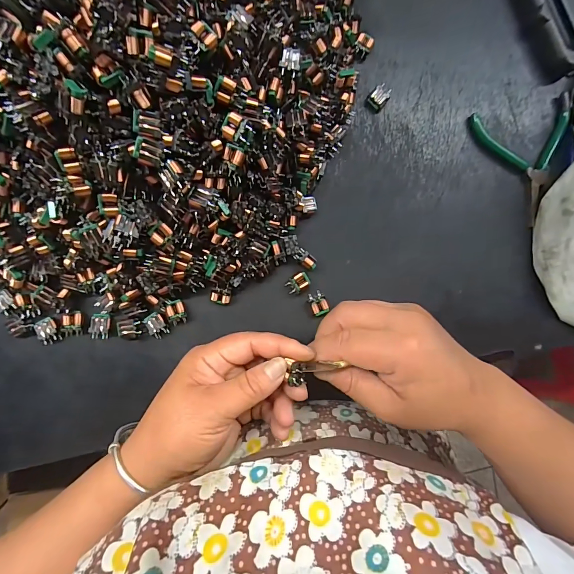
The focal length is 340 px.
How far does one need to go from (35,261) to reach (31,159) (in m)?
0.082

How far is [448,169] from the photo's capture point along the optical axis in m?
0.312

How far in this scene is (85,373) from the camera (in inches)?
10.82

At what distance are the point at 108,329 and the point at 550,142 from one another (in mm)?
425

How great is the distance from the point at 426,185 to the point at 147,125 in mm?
236

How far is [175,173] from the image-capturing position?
0.202 meters

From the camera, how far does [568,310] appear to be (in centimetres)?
31.1

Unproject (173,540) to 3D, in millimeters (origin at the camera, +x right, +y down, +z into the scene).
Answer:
(-52, 115, 155)

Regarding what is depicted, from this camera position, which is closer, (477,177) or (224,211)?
(224,211)

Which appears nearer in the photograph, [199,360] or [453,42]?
[199,360]

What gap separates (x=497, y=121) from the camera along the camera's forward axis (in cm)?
31.5

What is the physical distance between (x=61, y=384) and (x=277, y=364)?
18.5 cm

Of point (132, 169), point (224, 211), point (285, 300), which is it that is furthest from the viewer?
point (285, 300)

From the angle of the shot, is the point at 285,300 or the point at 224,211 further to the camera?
the point at 285,300

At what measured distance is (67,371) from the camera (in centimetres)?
27.2

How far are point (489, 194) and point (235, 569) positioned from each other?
34.1cm

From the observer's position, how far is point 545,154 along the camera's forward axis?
12.40 inches

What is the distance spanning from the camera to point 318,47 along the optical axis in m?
0.244

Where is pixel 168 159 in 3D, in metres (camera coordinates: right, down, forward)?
(-0.072, -0.077, 0.206)

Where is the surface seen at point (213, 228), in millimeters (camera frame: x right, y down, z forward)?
(-56, -44, 259)

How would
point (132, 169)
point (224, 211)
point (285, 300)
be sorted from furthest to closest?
point (285, 300) > point (224, 211) > point (132, 169)

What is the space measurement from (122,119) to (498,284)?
12.97 inches

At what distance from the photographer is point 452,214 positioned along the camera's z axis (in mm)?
312
